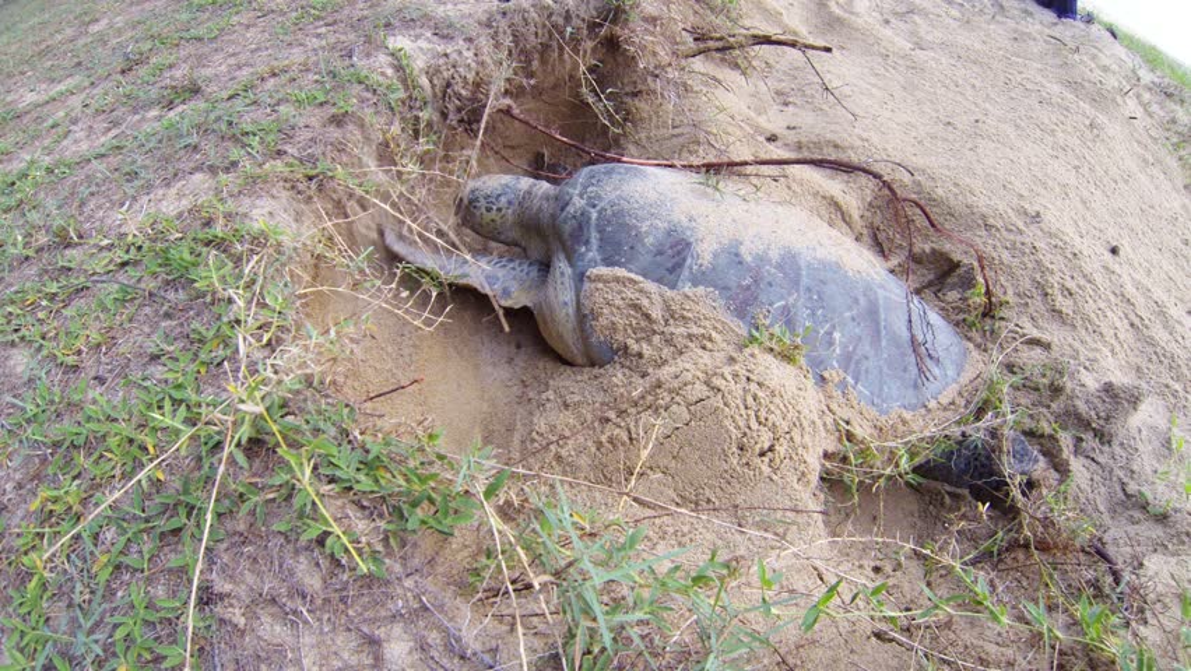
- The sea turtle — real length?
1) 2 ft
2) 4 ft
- 2
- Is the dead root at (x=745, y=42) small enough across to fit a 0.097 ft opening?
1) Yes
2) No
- 2
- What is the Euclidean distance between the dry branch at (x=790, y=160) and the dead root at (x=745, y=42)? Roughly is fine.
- 2 ft
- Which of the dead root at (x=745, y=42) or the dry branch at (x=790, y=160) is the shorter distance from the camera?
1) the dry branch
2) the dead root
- 1
